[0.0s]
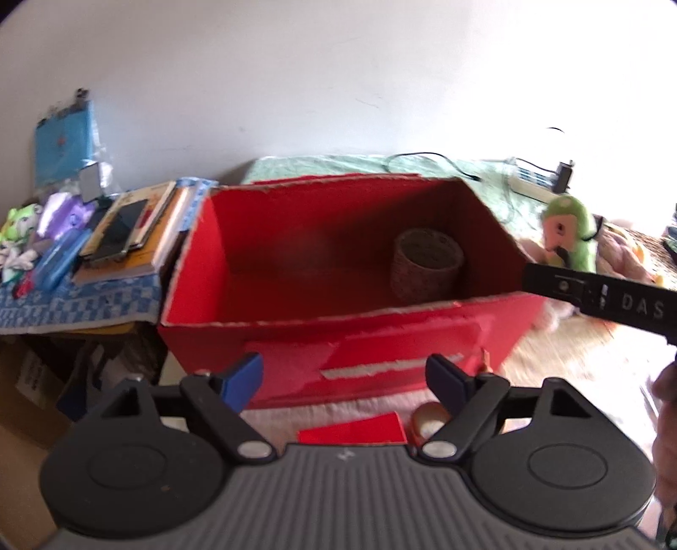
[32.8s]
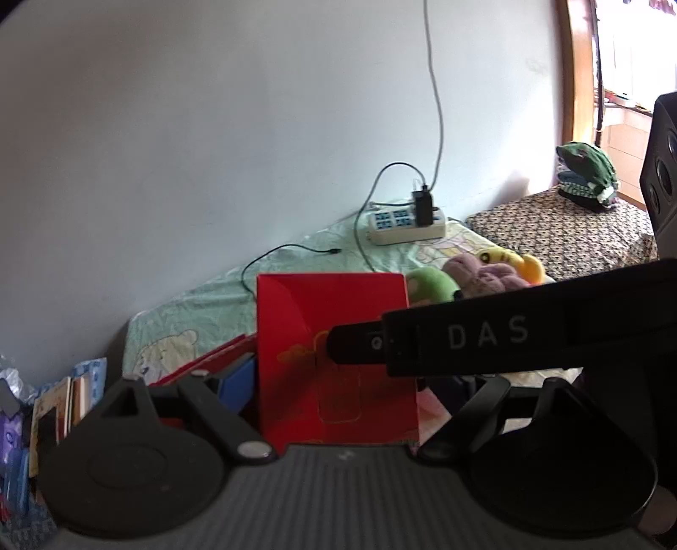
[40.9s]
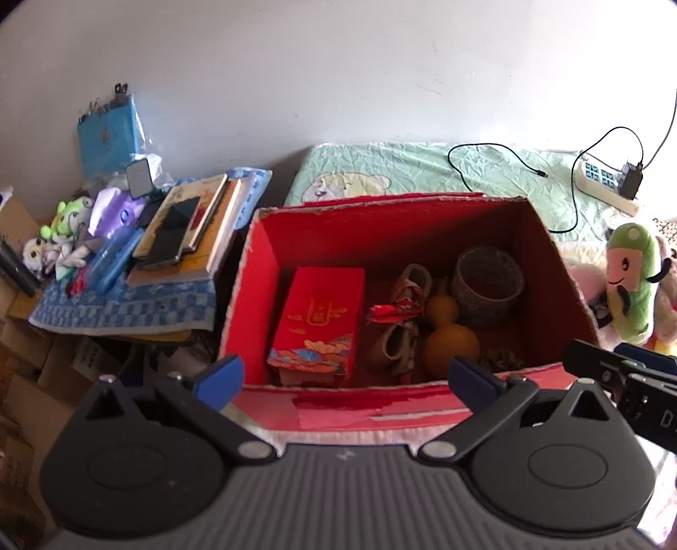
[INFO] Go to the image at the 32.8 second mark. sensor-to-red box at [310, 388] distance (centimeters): 13
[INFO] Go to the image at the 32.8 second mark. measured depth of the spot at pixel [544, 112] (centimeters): 95
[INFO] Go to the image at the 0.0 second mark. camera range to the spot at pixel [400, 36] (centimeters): 51
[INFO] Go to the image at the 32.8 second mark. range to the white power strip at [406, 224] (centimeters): 65
